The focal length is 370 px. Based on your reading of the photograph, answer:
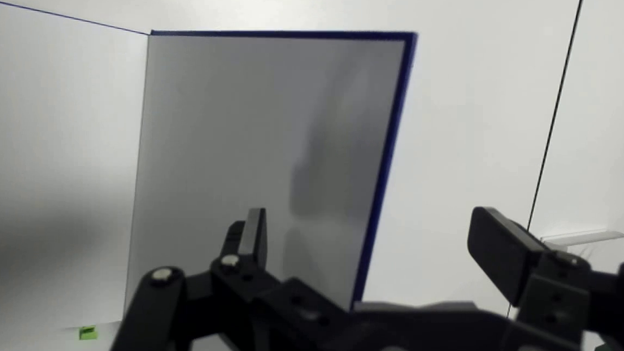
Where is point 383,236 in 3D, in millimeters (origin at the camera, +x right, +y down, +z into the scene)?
(85, 73, 448)

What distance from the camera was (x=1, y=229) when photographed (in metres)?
0.273

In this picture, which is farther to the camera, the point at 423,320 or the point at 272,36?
the point at 272,36

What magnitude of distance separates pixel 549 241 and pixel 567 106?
20.5 centimetres

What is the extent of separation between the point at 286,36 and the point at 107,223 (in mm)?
233

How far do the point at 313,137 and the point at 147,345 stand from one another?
0.104 meters

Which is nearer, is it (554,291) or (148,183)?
(554,291)

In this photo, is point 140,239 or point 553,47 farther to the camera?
point 553,47

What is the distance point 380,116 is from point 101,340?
0.333 m

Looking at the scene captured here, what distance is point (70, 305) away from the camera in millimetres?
306

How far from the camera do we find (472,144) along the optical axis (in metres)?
0.476

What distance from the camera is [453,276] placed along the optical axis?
0.524m

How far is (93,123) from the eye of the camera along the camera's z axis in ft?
0.934

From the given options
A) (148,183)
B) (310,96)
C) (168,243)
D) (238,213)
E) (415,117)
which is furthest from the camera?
(415,117)

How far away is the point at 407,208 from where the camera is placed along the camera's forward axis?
45.4cm

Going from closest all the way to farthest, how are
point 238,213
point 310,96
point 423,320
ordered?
point 423,320
point 310,96
point 238,213

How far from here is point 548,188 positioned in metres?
0.565

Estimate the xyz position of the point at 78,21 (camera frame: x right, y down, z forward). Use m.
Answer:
(-0.172, -0.113, 0.267)

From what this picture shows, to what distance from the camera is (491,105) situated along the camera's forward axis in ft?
1.561

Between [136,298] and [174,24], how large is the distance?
26.2 centimetres

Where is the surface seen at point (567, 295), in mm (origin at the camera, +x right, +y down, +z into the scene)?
(63, 30, 95)

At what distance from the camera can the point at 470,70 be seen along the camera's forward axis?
446 mm

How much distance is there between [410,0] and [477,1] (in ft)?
0.309
